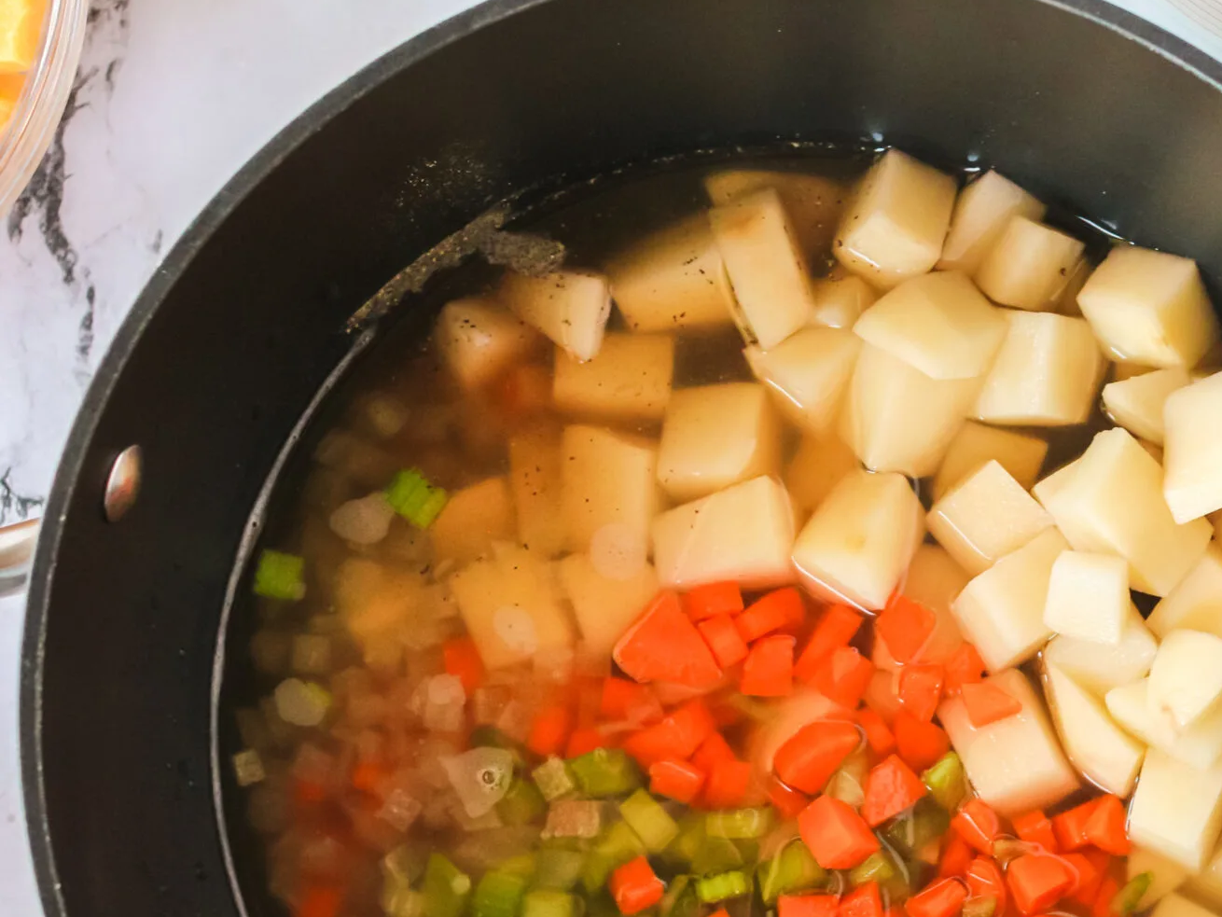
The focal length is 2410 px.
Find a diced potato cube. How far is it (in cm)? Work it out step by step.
Pixel: (1123, 511)
Endpoints: (1070, 461), (1187, 573)
Apparent span = √((1187 - 1070)² + (573 - 461)²) = 162 px
Real span ≈ 3.0 cm
Distance = focal length × real span / apparent span = 2410 × 3.0 / 162 = 44.6 cm
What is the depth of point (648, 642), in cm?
46.0
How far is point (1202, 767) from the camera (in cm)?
44.9
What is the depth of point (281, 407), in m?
0.47
